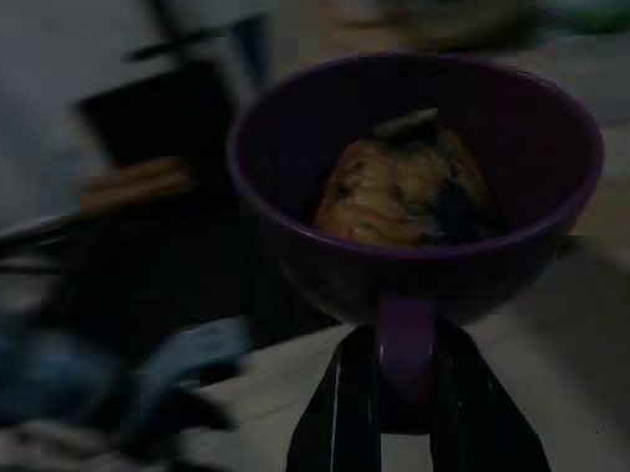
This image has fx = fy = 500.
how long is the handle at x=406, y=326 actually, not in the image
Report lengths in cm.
Maybe 2.0 cm.

